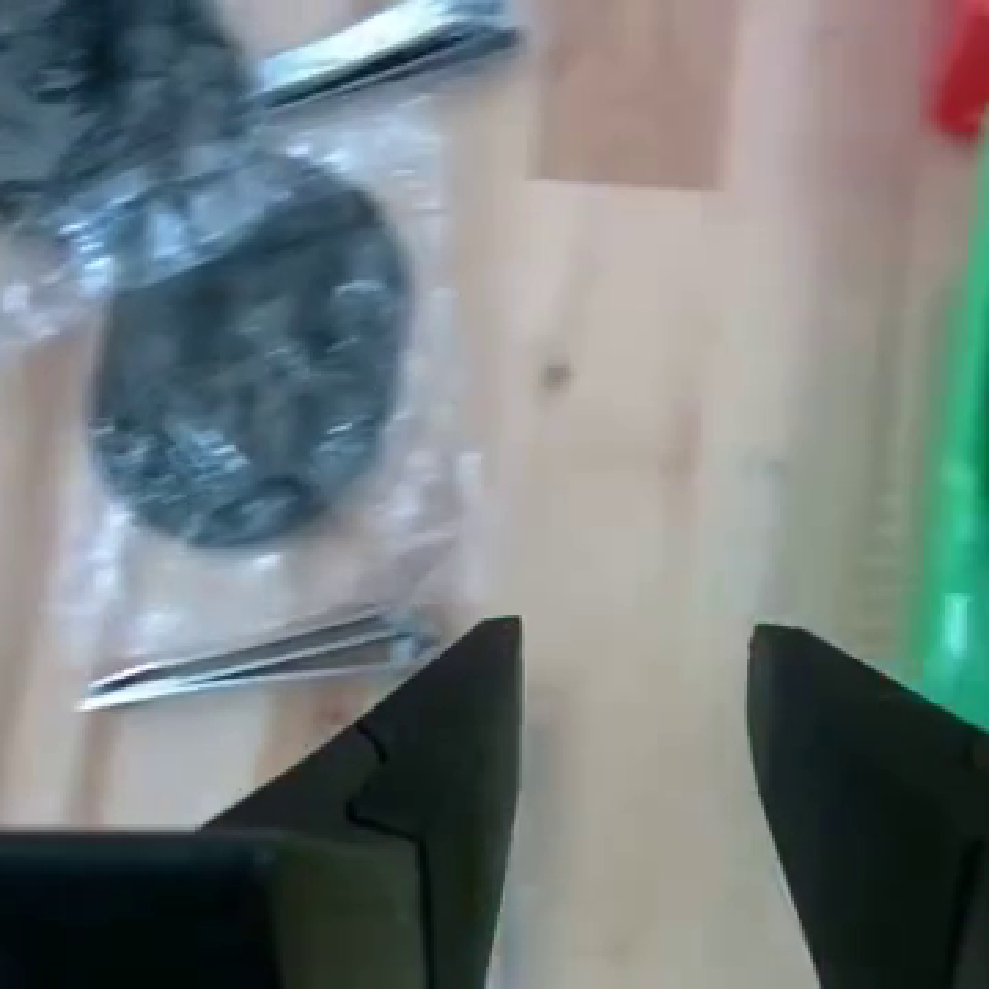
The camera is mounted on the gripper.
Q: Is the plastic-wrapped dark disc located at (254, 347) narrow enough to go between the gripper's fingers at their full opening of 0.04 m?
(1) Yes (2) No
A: 2
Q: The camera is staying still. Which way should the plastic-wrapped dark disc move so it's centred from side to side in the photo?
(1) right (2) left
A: 1
